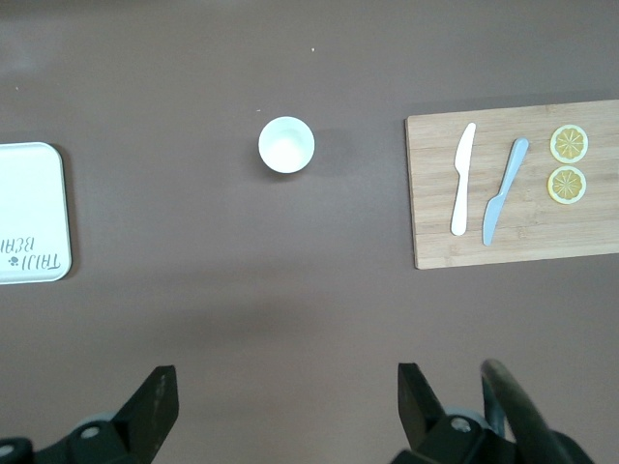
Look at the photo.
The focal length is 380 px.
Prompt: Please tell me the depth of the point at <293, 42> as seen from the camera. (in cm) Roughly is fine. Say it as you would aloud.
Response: Fifty-eight centimetres.

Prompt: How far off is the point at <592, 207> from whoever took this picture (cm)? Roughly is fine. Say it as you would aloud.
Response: Fifty-eight centimetres.

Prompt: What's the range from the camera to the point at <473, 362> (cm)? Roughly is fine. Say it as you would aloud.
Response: Sixty-one centimetres.

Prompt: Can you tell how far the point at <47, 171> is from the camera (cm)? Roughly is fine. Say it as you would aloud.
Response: Fifty-nine centimetres.

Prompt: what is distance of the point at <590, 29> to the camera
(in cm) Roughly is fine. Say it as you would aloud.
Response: Fifty-eight centimetres.

